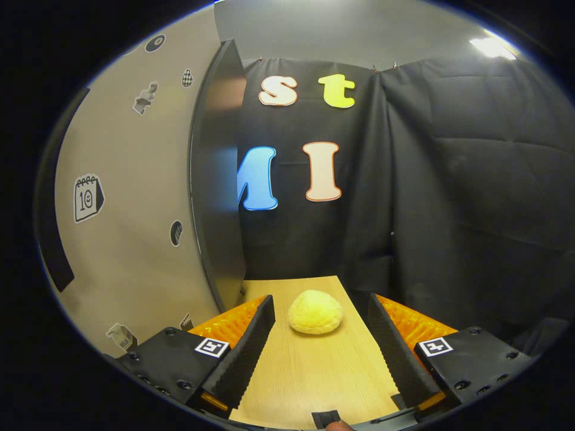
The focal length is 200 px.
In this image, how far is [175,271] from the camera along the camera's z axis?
259mm

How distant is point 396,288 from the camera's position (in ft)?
2.68

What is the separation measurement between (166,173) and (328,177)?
2.330 feet

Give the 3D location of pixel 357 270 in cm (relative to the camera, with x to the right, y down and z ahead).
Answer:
(34.7, 31.8, 88.9)

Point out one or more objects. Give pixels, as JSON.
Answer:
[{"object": "table", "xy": [308, 371]}]

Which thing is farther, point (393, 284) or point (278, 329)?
point (393, 284)

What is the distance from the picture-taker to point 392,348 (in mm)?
69

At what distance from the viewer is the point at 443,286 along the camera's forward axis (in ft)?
1.94

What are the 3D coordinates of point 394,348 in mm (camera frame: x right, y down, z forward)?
(53, 81, 66)

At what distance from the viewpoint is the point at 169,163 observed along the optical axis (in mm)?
250

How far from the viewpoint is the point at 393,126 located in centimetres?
80.0

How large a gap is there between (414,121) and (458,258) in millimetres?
777

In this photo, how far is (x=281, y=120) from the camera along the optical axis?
81.0 centimetres

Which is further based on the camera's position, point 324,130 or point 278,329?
point 324,130

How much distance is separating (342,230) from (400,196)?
348 millimetres

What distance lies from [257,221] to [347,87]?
0.98m

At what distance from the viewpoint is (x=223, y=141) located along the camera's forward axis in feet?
1.55

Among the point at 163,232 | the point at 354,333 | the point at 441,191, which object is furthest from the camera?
the point at 441,191
